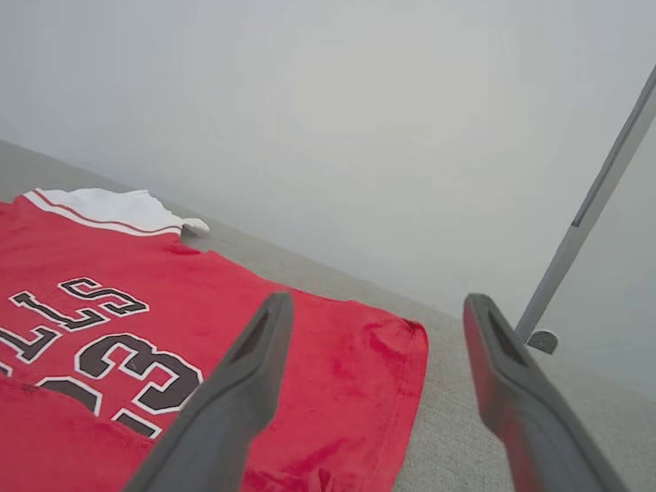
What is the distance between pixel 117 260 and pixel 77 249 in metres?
0.038

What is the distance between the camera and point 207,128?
0.731 meters

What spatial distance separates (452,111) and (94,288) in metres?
0.477

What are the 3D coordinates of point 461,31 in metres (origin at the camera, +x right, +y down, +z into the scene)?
(0.174, -0.281, 0.540)

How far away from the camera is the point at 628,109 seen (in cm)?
50.7

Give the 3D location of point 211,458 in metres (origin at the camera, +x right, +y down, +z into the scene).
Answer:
(-0.018, 0.032, 0.069)

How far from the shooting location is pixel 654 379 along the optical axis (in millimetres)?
687

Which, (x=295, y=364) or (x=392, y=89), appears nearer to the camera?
(x=295, y=364)

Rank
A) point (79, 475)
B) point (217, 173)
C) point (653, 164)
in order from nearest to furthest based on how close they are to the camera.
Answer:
point (79, 475) → point (653, 164) → point (217, 173)

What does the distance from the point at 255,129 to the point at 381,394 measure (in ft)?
1.655

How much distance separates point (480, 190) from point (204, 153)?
46.1cm

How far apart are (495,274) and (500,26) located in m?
0.364

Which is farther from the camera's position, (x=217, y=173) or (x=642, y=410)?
(x=217, y=173)

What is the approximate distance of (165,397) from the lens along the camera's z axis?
0.292 m

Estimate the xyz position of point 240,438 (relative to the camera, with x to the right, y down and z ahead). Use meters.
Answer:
(-0.015, 0.033, 0.077)

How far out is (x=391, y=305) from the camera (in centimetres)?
46.2

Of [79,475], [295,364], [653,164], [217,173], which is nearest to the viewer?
[79,475]

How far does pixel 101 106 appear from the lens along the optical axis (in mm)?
784

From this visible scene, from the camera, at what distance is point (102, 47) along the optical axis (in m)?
0.730

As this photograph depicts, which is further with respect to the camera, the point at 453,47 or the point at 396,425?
the point at 453,47

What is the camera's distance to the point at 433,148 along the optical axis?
0.619 m

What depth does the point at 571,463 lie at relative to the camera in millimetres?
61

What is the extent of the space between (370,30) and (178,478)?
614 mm
